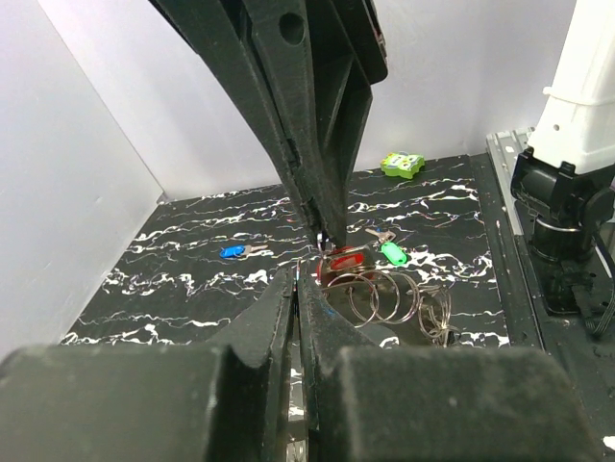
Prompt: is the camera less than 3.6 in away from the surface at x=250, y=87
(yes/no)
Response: no

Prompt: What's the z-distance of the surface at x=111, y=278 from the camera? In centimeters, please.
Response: about 75.1 cm

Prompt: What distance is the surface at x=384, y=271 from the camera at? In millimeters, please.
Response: about 526 mm

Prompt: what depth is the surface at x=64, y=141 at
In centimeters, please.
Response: about 71.3 cm

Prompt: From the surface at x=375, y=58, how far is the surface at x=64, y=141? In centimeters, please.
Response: about 73.7 cm

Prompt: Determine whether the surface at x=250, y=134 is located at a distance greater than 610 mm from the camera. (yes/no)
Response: yes

